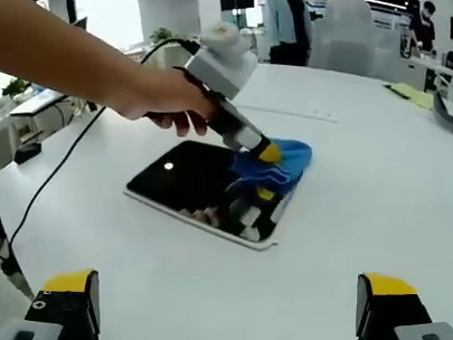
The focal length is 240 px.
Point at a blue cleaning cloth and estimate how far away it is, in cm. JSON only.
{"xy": [279, 178], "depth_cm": 29.4}
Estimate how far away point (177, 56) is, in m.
3.935
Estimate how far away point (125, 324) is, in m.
0.169
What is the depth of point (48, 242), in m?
0.255
